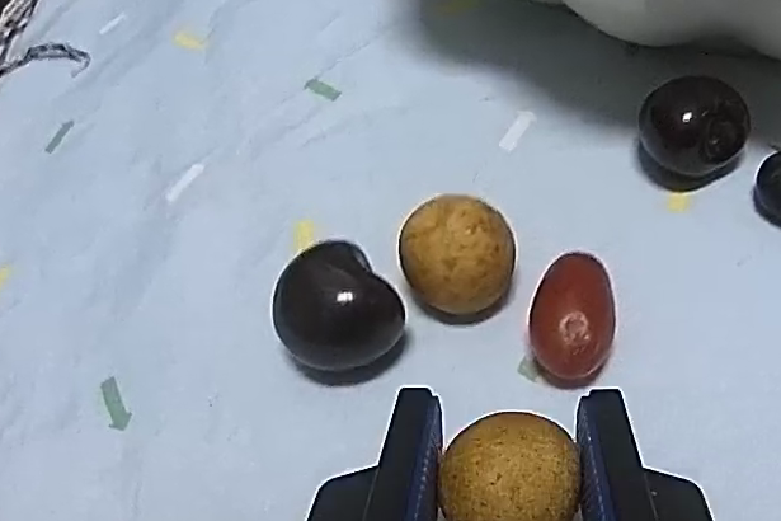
the red fruit at (577, 304) width estimate	1.7cm
lens-to-red fruit at (577, 304) distance	15.6cm
the red fruit at (577, 304) measured length	2.8cm
